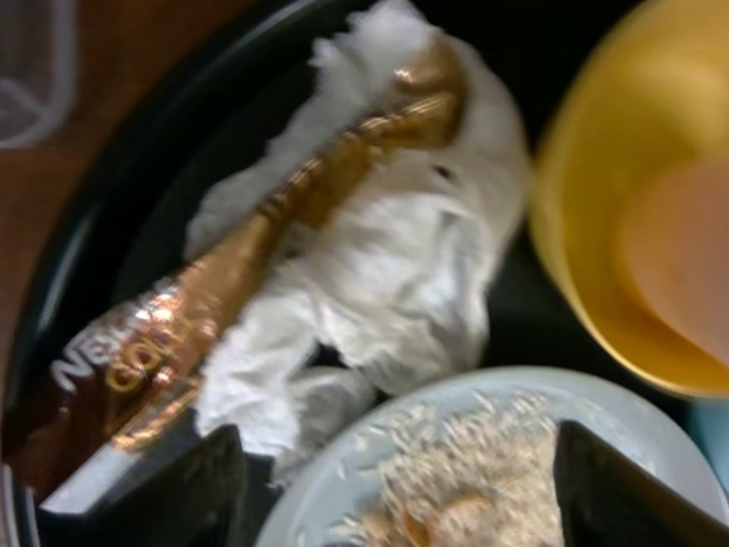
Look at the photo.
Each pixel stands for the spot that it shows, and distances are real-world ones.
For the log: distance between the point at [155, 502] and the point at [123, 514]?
0.4 centimetres

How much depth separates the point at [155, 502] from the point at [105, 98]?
10.0 centimetres

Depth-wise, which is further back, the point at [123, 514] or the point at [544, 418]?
the point at [544, 418]

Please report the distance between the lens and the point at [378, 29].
15.1 centimetres

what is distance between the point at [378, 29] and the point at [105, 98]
9.2 centimetres

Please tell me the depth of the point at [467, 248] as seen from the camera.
15.7 centimetres

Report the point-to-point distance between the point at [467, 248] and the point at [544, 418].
7.5 centimetres

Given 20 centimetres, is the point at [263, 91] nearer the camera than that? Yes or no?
yes

